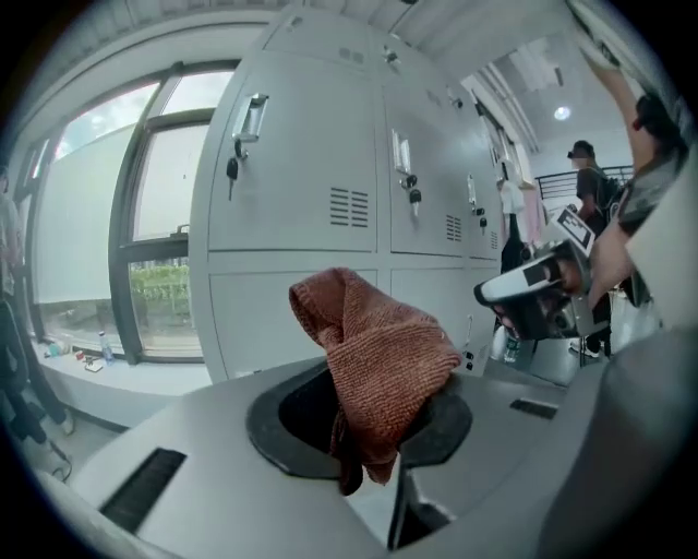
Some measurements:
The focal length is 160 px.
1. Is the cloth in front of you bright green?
No, it's reddish-brown.
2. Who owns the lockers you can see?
Can't tell from the photo.
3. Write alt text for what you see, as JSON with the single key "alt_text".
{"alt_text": "Fisheye view of a reddish-brown cloth held up in front of grey metal lockers, with windows on the left and a person in a dark cap on the right."}
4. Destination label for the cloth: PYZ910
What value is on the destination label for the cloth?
PYZ910
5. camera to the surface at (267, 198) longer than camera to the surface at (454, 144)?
no
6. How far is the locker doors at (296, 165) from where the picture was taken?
about 0.201 m
